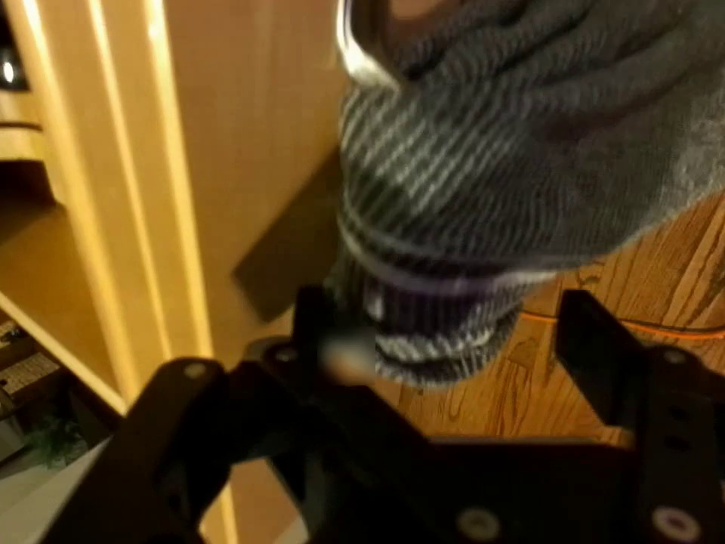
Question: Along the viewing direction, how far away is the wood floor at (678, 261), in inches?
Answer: 37.7 inches.

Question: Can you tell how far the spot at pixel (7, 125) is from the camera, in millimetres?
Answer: 317 millimetres.

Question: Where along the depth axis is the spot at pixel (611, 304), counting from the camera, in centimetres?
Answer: 106.9 centimetres.

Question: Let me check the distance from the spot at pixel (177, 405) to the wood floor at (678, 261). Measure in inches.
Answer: 40.5 inches.

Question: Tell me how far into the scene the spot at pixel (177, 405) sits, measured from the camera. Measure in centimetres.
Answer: 10.1 centimetres.

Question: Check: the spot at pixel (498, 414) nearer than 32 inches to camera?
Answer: No.

